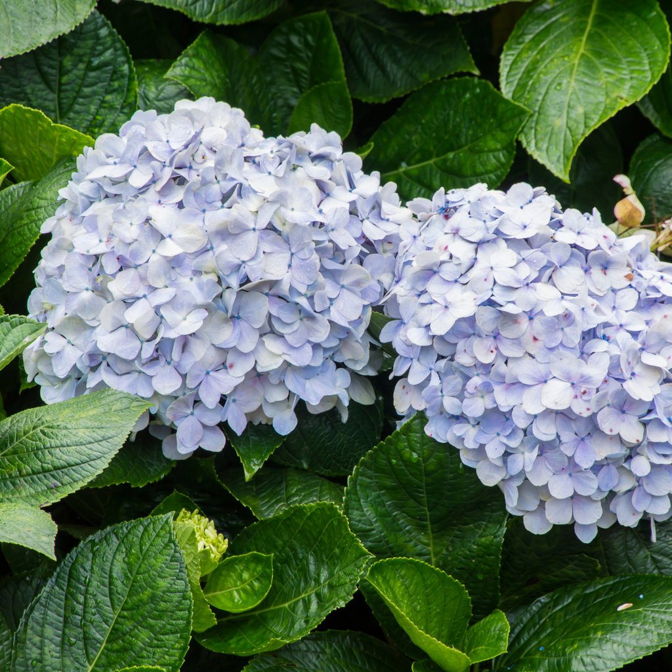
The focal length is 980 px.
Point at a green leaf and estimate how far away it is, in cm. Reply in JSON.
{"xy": [428, 510], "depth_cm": 46.1}
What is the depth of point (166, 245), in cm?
42.8
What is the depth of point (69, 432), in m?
0.406
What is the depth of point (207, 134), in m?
0.457
